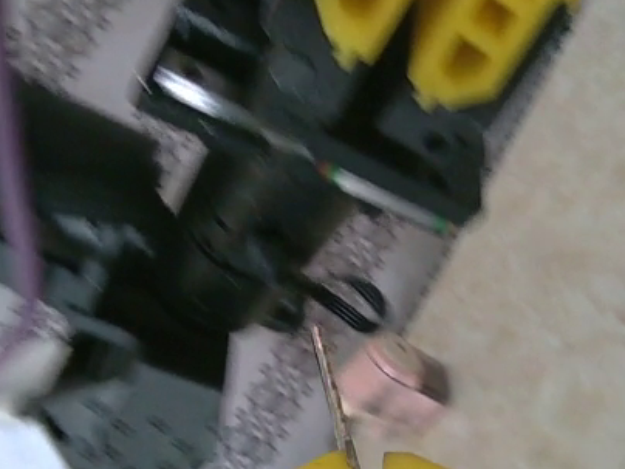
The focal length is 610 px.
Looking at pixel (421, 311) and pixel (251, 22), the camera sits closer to pixel (251, 22).
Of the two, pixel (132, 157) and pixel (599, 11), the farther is pixel (599, 11).
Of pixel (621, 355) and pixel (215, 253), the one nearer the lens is pixel (215, 253).
